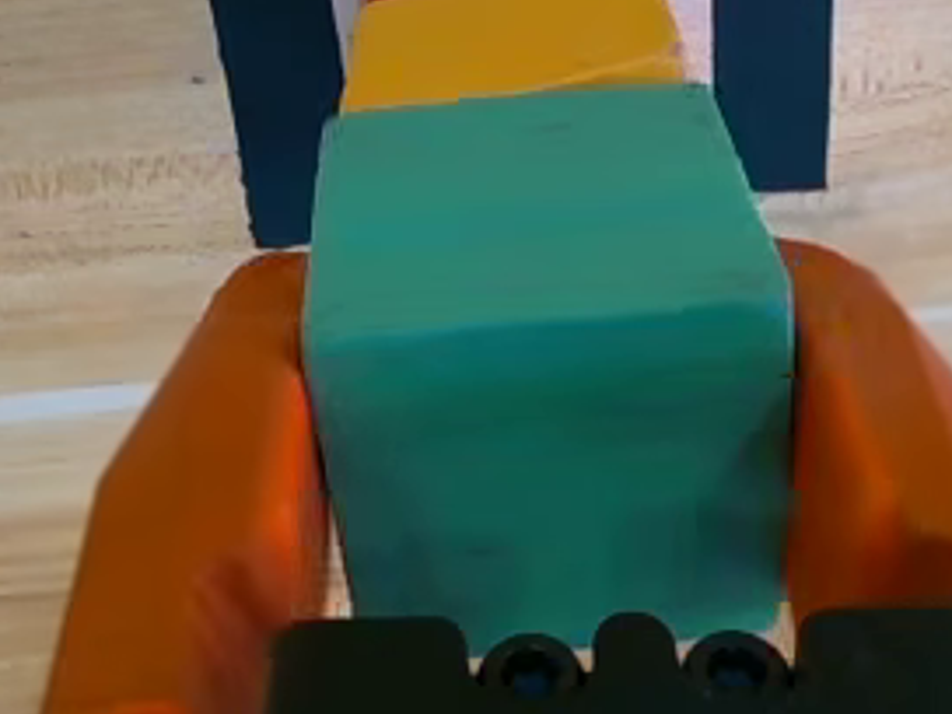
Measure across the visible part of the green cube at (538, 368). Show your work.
Physical size: about 3.9 cm
Edge pixels: (310, 384), (792, 351)
Apparent size = sqrt((792 - 310)^2 + (384 - 351)^2) = 483 px
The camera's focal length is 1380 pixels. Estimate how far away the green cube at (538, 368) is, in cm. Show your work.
Distance = focal length * physical size / apparent size = 1380 * 3.9 / 483 = 11.1 cm
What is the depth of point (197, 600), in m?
0.093
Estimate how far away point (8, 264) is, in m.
0.250
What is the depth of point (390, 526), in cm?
12.2
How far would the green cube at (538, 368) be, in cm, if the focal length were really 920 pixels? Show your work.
Distance = focal length * physical size / apparent size = 920 * 3.9 / 483 = 7.4 cm
